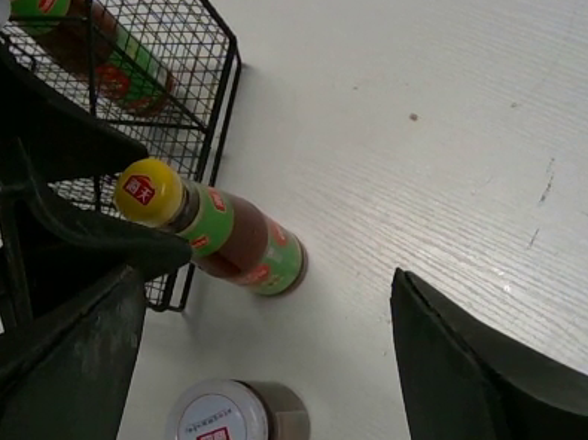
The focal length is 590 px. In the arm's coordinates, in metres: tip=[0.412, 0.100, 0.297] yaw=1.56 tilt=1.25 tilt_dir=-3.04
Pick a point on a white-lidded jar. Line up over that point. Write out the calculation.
White-lidded jar: at (234, 431)
Spot straight below the gripper: (413, 373)
Gap right in the picture ≈ -0.091 m
Gap up in the picture ≈ -0.039 m
Picture right, in the arm's axes = (cos(yaw), sin(yaw)) = (cos(1.56), sin(1.56)) = (0.011, 1.000)
Picture up, in the arm's axes = (-sin(yaw), cos(yaw)) = (-1.000, 0.011)
Move = gap right * picture right + gap up * picture up = -0.091 * (0.011, 1.000) + (-0.039) * (-1.000, 0.011) = (0.038, -0.091) m
Goal = tip + move = (0.412, 0.100) + (0.038, -0.091) = (0.450, 0.009) m
Distance to move = sqrt(0.038^2 + (-0.091)^2) = 0.099 m
Already lined up (within 0.02 m)? 0.099 >= 0.02, so no
